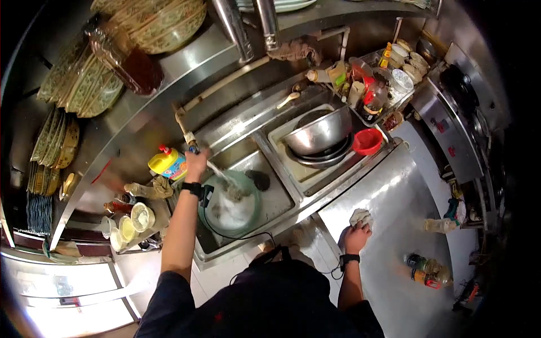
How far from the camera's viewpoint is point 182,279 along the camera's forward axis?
1.009 ft

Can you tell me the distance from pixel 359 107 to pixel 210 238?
1.057 m

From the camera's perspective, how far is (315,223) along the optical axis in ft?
4.117

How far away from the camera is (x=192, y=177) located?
18.39 inches

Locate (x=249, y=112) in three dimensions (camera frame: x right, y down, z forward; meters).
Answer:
(-0.012, -0.272, 0.825)

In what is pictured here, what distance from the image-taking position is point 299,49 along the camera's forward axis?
1.760ft

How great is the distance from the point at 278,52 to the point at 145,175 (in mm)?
925

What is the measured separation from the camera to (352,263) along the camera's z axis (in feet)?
1.447

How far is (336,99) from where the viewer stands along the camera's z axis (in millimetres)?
961

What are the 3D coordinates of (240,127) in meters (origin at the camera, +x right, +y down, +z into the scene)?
(-0.059, -0.202, 0.864)

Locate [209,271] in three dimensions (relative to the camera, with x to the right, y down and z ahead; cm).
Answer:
(-38.3, 93.4, 132.0)

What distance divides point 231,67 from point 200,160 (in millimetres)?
403

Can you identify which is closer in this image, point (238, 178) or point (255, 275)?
point (255, 275)

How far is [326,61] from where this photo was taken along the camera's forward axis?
0.728 meters

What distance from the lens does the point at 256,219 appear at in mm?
825

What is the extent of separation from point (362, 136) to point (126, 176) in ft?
4.389

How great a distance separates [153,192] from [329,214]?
0.892 meters

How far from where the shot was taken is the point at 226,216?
2.840 feet

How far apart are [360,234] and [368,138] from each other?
1.606ft

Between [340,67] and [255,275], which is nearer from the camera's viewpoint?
[255,275]
